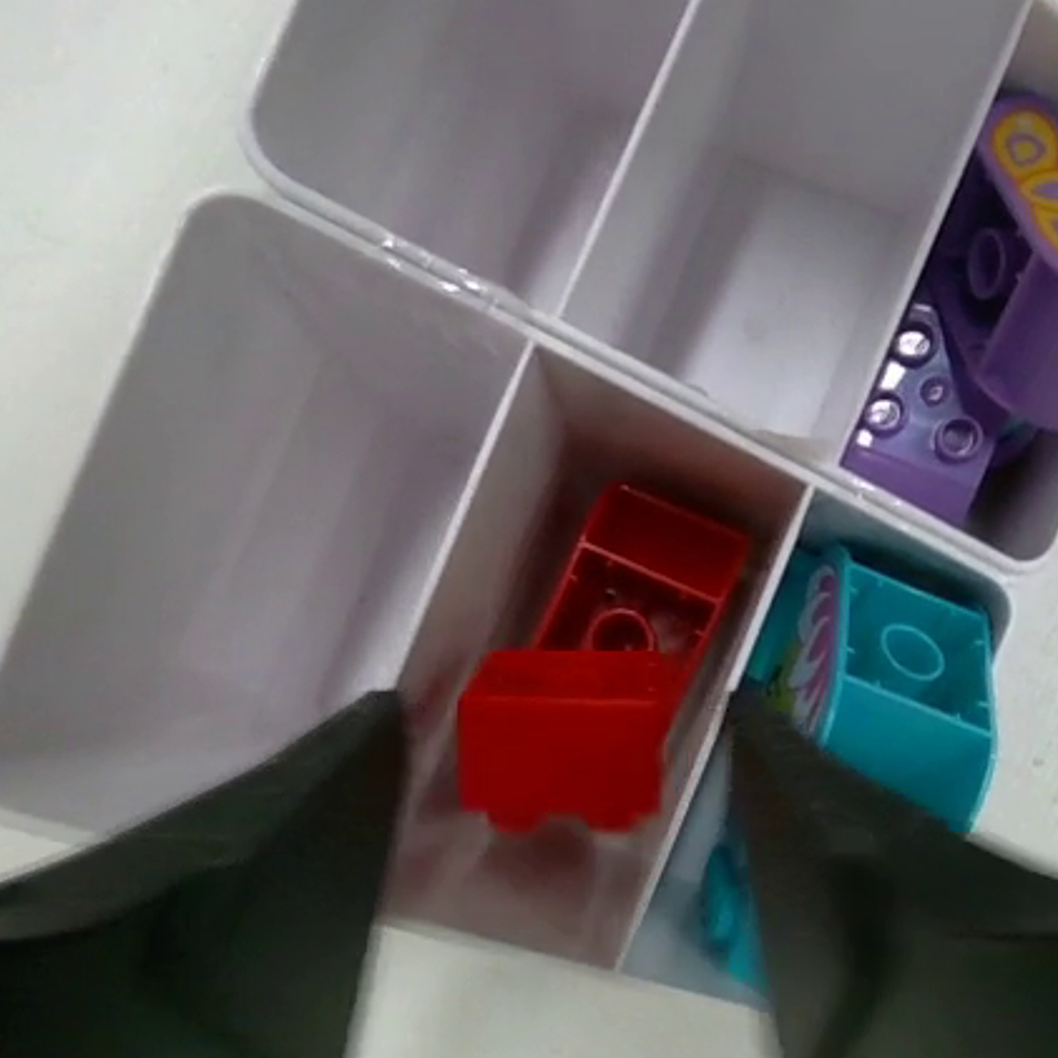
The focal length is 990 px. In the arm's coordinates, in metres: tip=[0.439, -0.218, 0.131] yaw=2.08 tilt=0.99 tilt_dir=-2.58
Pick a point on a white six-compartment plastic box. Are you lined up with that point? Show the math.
White six-compartment plastic box: pixel (596, 237)
Where the gripper would land if lowered vertically: (556, 711)
Error right in the picture ≈ 0.007 m
Error up in the picture ≈ 0.075 m
Picture right, in the arm's axes = (cos(yaw), sin(yaw)) = (cos(2.08), sin(2.08)) = (-0.487, 0.873)
Picture up, in the arm's axes = (-sin(yaw), cos(yaw)) = (-0.873, -0.487)
Move = error right × picture right + error up × picture up = 0.007 × (-0.487, 0.873) + 0.075 × (-0.873, -0.487) = (-0.069, -0.030) m
Goal = tip + move = (0.439, -0.218) + (-0.069, -0.030) = (0.370, -0.248) m
Distance to move = √((-0.069)² + (-0.030)²) = 0.075 m
Lined up (within 0.02 m)? 0.075 ≥ 0.02, so no
